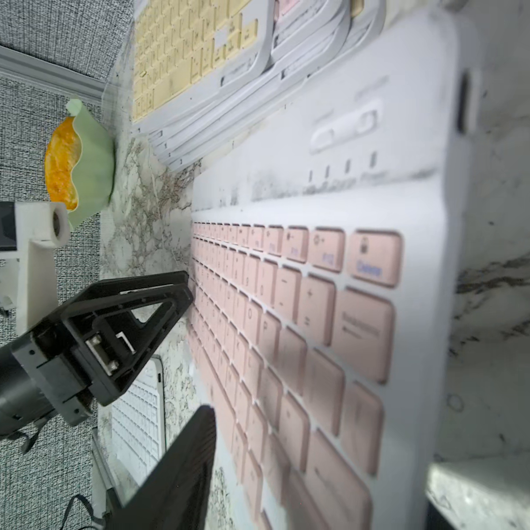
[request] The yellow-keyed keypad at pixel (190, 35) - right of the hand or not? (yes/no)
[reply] no
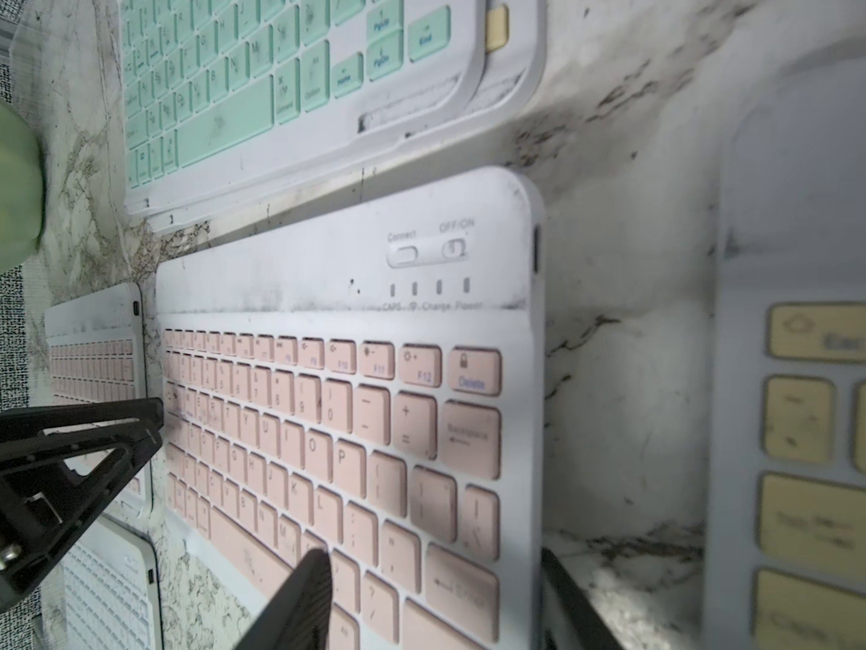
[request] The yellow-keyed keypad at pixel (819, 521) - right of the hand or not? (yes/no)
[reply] yes
